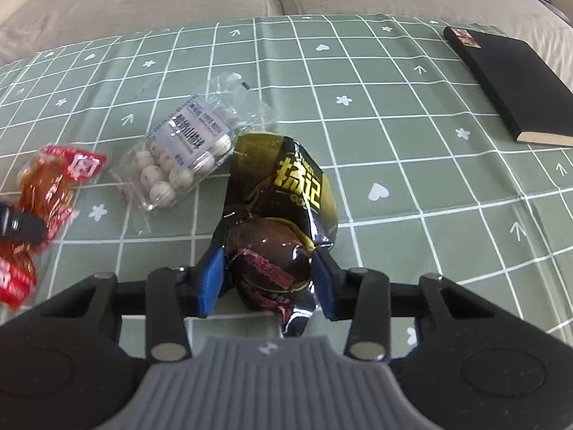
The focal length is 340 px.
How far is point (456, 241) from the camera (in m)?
0.18
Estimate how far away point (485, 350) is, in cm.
4.9
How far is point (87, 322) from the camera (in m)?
0.06
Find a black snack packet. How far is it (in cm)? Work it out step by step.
Position in the image: (280, 209)
Edge pixels: (258, 309), (296, 141)
Span in the image = √((296 − 258)² + (309 − 141)²) = 172 px
Physical span ≈ 7.4 cm
Depth = focal length × physical span ÷ span in the image = 340 × 7.4 ÷ 172 = 14.6 cm
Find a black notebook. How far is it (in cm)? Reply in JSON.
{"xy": [538, 109], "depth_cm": 24.9}
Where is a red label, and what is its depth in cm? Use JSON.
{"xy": [2, 278], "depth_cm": 15.0}
